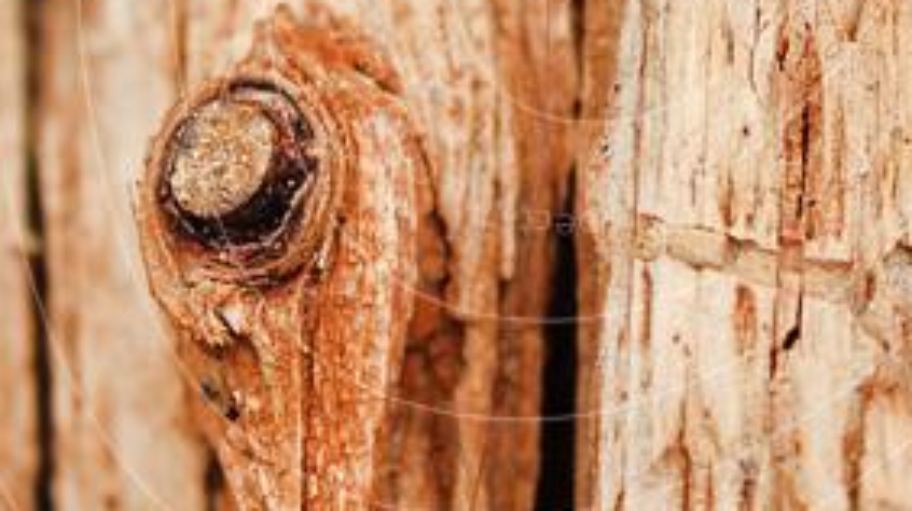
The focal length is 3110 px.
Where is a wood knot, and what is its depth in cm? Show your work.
Position in the image: (237, 166)
Opposite edges: (198, 244), (279, 88)
Size in pixels = √((279 - 198)² + (244 - 88)²) = 176 px
Physical size ≈ 1.4 cm
Depth = focal length · physical size / size in pixels = 3110 · 1.4 / 176 = 24.7 cm
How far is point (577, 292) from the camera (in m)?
0.257
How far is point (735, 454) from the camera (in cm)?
25.6
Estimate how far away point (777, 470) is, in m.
0.256
